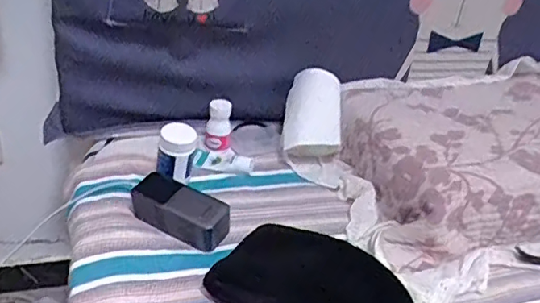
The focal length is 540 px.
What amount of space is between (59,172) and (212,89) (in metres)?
0.492

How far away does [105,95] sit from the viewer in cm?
92.1

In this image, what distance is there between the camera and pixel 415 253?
0.716 m

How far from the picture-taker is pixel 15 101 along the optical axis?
44.44 inches

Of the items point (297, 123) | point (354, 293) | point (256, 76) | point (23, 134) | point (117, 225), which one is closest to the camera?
point (354, 293)

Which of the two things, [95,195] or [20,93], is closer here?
[95,195]

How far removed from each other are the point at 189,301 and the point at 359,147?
389 mm

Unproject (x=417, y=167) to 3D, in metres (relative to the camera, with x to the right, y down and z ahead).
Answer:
(0.209, 0.022, 0.768)

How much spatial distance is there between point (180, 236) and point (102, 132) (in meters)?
0.319

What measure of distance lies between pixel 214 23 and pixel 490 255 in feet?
1.811

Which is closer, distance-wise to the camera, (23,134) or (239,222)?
(239,222)

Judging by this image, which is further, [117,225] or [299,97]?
[299,97]

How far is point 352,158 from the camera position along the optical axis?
2.920ft

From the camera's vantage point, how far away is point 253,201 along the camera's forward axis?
80.1cm

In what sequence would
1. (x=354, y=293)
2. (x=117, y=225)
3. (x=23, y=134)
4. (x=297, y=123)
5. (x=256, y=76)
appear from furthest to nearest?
1. (x=23, y=134)
2. (x=256, y=76)
3. (x=297, y=123)
4. (x=117, y=225)
5. (x=354, y=293)

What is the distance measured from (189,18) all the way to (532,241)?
24.82 inches

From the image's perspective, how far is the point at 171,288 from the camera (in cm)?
64.4

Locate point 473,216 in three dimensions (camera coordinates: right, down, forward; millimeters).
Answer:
(278, 89, 738)

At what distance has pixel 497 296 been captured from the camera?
2.334ft

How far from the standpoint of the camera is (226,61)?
3.087ft

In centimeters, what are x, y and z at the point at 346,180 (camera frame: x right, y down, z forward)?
(12.1, 4.7, 85.8)

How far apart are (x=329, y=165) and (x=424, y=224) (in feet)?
0.808

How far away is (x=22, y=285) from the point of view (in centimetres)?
127.2
